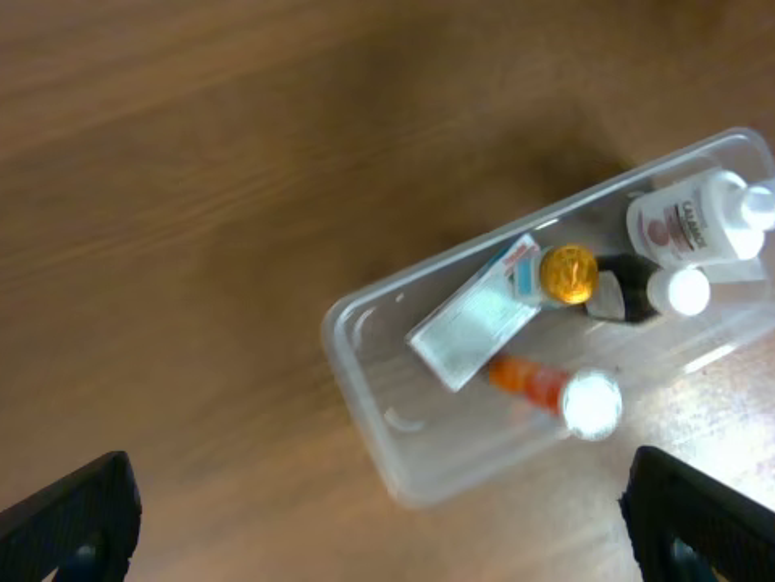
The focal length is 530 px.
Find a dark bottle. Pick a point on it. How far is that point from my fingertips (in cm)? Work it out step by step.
Where the fingertips would meet: pixel (382, 477), depth: about 9.5 cm
Dark bottle: pixel (641, 291), depth: about 34.8 cm
Forward = object depth - fingertip depth = 34.8 - 9.5 = 25.3 cm
Right of the fingertips: about 17.0 cm
Down from the fingertips: about -3.4 cm
Straight-line distance = sqrt(forward^2 + right^2 + down^2) = sqrt(25.3^2 + 17.0^2 + (-3.4)^2) = 30.7 cm
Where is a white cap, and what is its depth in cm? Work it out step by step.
Location: (678, 285)
Edges: (678, 270), (678, 314)
Span in the image = 314 - 270 = 44 px
Real span: about 2.7 cm
Depth = focal length * real span / span in the image = 530 * 2.7 / 44 = 32.5 cm
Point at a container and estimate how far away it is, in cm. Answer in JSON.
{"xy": [444, 437], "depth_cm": 41.6}
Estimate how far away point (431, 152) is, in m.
0.424
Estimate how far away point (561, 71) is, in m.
0.440
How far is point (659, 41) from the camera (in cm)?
45.1
